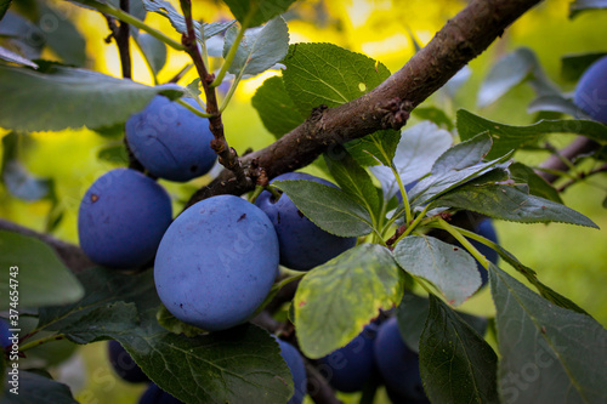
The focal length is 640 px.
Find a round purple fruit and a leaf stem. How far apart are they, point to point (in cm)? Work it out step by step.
Round purple fruit: at (300, 229), depth ≈ 21.0 cm
Leaf stem: at (403, 194), depth ≈ 20.3 cm
Gap across the image ≈ 3.4 cm
Depth gap = 21.0 - 20.3 = 0.7 cm
Straight-line distance = sqrt(gap across the image^2 + depth gap^2) = sqrt(3.4^2 + 0.7^2) = 3.5 cm
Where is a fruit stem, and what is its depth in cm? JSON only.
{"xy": [228, 57], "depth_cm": 18.2}
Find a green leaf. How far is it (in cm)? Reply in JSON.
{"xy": [511, 204], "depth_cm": 19.4}
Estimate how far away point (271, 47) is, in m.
0.205
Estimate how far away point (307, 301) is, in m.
0.169
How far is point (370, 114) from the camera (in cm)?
19.4
